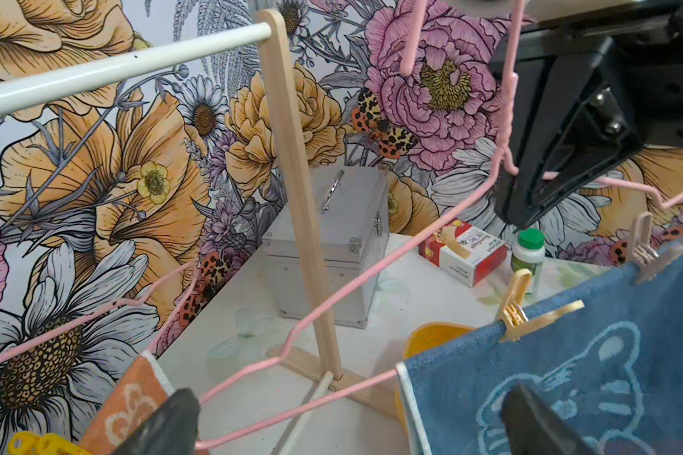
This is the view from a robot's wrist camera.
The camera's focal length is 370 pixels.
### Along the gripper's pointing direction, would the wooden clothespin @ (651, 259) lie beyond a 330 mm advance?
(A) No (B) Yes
A

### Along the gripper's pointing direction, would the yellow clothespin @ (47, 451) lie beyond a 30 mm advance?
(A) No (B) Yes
B

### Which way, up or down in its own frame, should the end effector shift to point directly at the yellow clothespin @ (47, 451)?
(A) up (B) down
B

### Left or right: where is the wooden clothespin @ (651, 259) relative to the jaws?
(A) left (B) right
B

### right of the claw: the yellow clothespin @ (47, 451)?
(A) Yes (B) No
B

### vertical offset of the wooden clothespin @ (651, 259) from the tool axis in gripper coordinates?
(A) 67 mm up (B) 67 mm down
B

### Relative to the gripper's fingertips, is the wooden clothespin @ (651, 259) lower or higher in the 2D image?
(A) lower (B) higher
B

